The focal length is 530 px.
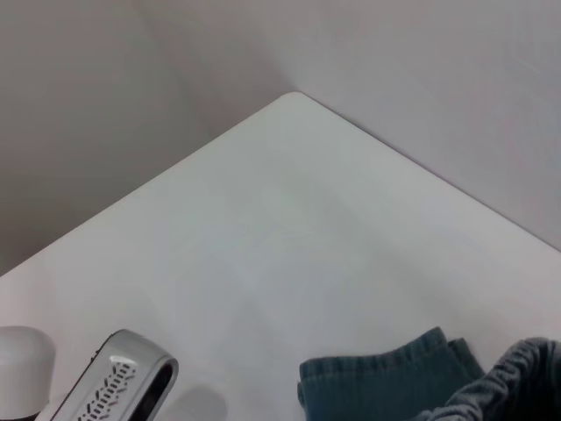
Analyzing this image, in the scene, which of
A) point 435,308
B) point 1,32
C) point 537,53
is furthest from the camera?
point 1,32

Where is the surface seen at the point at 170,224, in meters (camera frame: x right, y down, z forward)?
(-0.165, 0.019, 0.753)

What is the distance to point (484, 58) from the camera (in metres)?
0.439

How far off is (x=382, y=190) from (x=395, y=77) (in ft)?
0.477

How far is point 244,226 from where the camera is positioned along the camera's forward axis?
0.702m

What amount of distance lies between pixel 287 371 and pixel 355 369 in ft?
0.230

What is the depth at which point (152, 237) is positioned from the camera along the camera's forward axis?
746mm

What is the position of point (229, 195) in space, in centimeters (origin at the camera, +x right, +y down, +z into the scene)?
(-8.2, -2.4, 75.4)

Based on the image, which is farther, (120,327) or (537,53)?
(120,327)

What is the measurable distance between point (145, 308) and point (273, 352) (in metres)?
0.191

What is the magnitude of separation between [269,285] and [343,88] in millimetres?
285

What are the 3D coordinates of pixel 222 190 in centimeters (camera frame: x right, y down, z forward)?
(-9.3, -3.1, 76.6)

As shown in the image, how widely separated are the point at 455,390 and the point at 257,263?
27.4cm

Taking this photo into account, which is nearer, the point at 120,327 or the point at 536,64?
the point at 536,64

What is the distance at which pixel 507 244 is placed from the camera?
21.93 inches

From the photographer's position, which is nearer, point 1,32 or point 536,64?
point 536,64

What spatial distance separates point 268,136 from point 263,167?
7.1 cm

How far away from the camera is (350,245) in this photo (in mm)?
623

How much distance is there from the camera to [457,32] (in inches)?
17.53

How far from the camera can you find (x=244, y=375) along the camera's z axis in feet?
1.812

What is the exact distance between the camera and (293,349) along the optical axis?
0.555 m

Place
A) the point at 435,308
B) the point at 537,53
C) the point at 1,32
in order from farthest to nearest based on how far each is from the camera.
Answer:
the point at 1,32, the point at 435,308, the point at 537,53

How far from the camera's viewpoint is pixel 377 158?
2.319 ft
